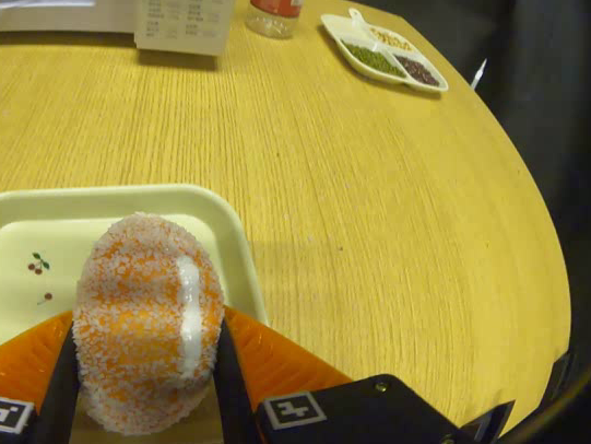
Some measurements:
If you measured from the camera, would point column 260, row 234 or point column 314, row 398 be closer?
point column 314, row 398
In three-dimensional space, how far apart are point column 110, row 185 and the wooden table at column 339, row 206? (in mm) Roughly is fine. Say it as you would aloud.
one hundred fifty-one millimetres
